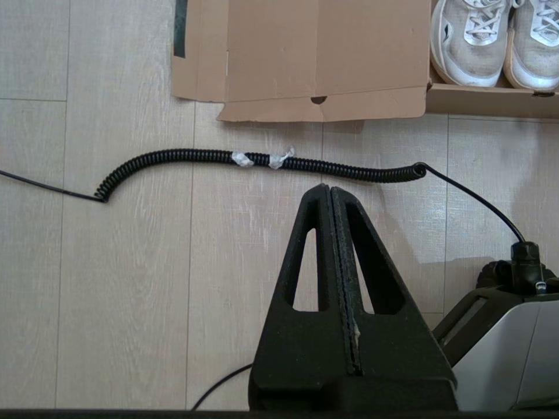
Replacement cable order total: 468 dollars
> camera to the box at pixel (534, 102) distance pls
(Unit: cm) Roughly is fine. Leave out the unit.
53
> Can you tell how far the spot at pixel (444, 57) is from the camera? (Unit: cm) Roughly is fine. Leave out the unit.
57
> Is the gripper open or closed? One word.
Closed
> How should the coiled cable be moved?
Lift it gently, without yanking it.
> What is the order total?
The order total is 468 dollars.
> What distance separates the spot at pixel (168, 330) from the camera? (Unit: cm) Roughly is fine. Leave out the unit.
62
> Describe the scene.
A black gripper points over a pale wood-look floor, with a coiled black cable stretched across it. An open cardboard box holding a pair of light-coloured shoes sits at the top right. A grey and black device is at the lower right, with a cable attached.
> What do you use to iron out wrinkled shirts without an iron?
A clothes steamer.
